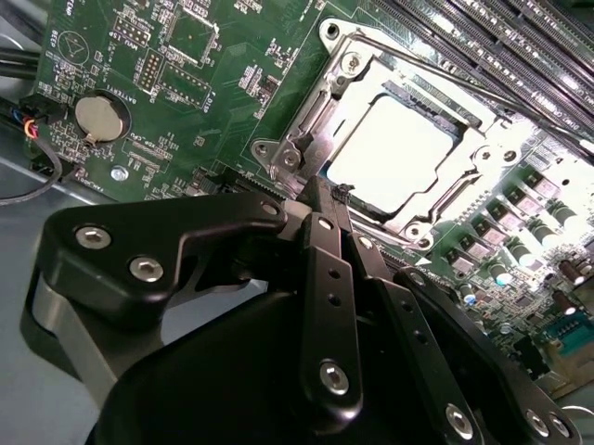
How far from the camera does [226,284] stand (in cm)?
10.7

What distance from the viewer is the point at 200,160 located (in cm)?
16.9

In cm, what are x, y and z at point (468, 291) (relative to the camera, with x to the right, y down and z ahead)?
(9.3, 3.8, 19.6)

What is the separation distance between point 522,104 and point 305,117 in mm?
89

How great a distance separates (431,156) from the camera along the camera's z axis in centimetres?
15.5

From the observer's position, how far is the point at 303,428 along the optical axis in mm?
60

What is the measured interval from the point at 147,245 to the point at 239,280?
3.9cm

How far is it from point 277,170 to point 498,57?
9.7 centimetres

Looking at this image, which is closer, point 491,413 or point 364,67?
point 491,413

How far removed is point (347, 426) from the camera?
0.06 m

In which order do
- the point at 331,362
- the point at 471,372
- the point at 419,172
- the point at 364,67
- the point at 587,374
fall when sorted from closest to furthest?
the point at 331,362
the point at 471,372
the point at 364,67
the point at 419,172
the point at 587,374

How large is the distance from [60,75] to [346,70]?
0.387ft

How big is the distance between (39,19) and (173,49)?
2.50 inches

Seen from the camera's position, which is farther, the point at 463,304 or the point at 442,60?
the point at 463,304

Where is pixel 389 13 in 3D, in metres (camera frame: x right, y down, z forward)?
(0.034, -0.075, 0.132)

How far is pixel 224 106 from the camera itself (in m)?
0.15

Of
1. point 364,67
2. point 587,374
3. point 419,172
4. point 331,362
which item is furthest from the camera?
point 587,374

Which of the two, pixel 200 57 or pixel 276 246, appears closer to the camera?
pixel 276 246

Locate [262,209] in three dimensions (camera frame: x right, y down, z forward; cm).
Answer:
(-1.0, -0.3, 10.7)

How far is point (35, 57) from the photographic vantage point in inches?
6.25

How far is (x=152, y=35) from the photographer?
142 mm

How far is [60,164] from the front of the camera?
158 mm

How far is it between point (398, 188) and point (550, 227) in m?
0.08
